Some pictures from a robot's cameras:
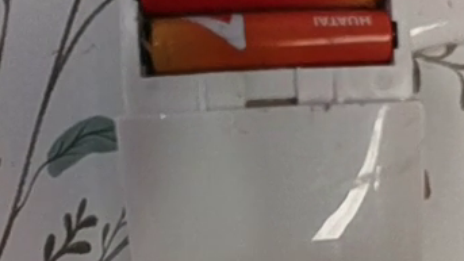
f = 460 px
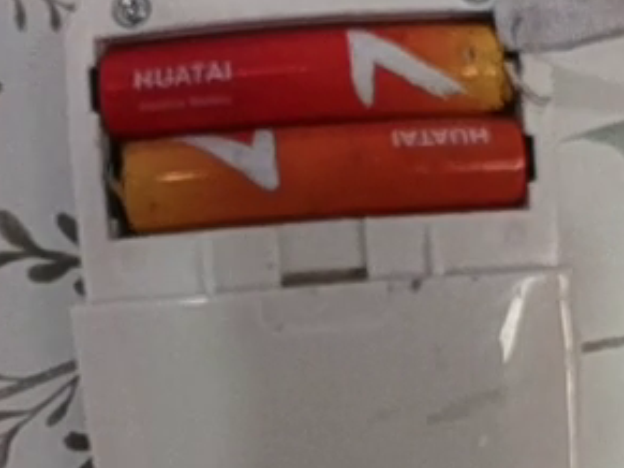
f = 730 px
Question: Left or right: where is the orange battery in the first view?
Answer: Right

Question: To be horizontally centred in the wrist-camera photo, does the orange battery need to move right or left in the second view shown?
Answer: Left

